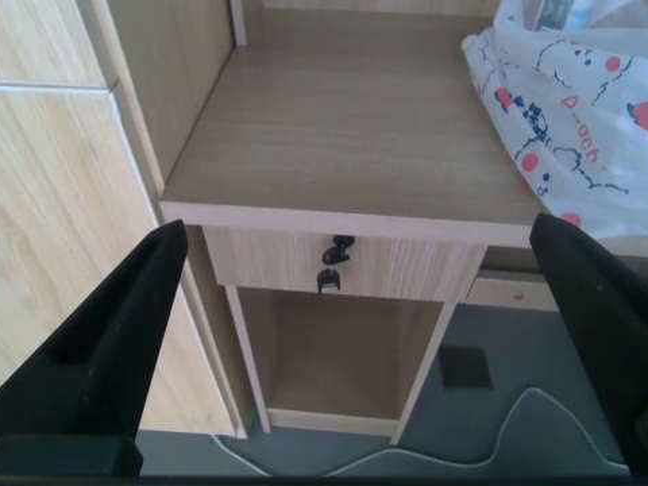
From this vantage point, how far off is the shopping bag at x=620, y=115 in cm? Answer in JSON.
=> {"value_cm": 37}
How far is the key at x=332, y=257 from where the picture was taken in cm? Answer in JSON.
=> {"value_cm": 44}
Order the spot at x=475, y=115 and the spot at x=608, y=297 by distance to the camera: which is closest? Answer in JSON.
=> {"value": "spot at x=608, y=297"}
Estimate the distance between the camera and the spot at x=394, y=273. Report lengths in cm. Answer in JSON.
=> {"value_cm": 46}
